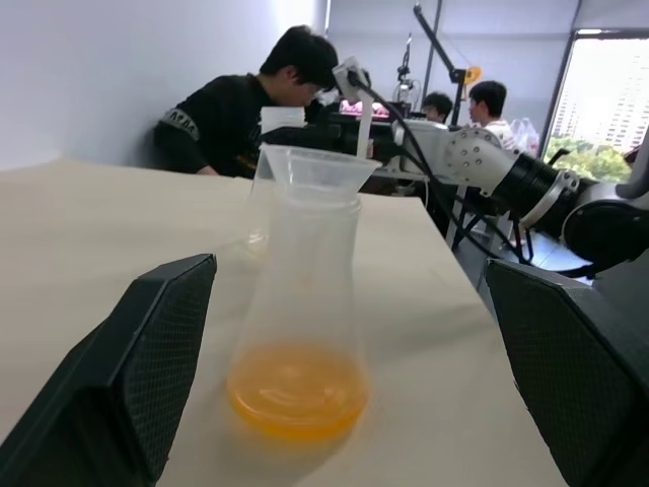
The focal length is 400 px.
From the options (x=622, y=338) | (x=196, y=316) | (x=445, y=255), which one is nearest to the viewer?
(x=622, y=338)

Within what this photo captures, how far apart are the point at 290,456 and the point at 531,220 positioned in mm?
298

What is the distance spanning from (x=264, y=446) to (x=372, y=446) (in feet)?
0.191

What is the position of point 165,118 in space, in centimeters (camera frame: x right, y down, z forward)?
(-41.2, -33.2, 104.0)

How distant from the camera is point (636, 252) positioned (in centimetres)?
33.7

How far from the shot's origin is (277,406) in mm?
227

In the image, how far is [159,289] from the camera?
71 mm

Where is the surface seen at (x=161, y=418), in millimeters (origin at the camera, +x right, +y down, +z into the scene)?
(-28, 30, 68)

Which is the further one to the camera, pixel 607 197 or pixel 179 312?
pixel 607 197

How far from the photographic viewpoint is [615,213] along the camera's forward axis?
330 millimetres

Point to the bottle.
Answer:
(303, 304)

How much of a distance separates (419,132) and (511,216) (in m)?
0.126

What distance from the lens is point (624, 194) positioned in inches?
13.52

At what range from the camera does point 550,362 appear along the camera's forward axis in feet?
0.239

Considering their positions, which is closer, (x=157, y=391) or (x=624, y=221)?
(x=157, y=391)

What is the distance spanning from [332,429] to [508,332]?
159 millimetres

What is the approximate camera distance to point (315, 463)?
0.657 ft

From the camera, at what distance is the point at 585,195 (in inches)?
14.00
